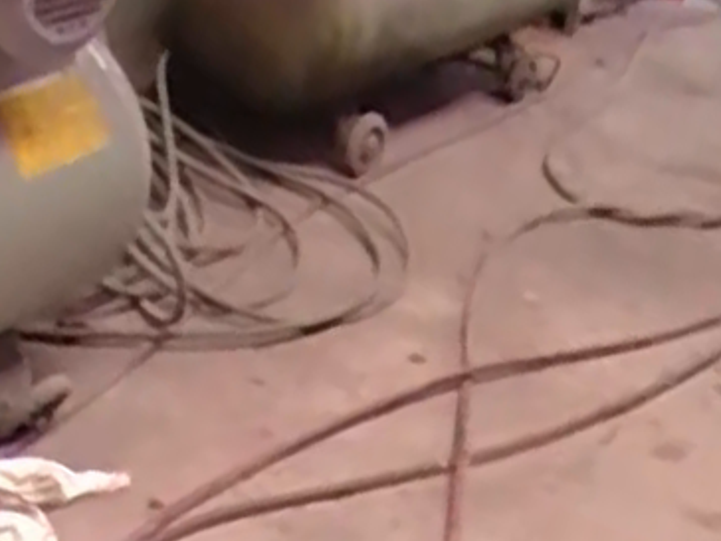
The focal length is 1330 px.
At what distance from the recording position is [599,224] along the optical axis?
78.34 inches

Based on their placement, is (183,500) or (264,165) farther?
(264,165)

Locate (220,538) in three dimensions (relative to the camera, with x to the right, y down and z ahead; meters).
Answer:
(-0.137, 0.261, 1.317)

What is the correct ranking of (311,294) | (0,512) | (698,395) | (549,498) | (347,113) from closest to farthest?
(0,512)
(549,498)
(698,395)
(311,294)
(347,113)

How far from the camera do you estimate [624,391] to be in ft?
5.25

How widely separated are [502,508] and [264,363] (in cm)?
34.7

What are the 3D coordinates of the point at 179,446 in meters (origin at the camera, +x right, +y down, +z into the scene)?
(-0.194, 0.188, 1.437)

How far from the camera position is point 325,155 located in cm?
205.8

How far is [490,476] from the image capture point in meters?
1.44

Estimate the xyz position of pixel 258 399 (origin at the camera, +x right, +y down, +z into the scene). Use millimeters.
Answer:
(-117, 147, 1537)

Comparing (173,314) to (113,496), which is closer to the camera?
(113,496)

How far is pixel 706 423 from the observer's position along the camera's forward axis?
1.53 metres

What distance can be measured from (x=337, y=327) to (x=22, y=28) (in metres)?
0.69

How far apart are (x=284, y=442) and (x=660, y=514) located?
1.332 feet

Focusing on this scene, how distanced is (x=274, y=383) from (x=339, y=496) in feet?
0.68

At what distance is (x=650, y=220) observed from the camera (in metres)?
1.98

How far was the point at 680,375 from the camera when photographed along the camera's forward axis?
1.64 m

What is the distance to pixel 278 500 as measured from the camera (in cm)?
137.5

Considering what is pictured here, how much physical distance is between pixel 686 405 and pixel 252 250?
2.240 ft

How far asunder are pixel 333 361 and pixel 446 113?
0.94 m

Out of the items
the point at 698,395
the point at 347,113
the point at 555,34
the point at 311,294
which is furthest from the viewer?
the point at 555,34

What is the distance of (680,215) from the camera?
1.95 m

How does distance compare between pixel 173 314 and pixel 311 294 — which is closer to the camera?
pixel 173 314
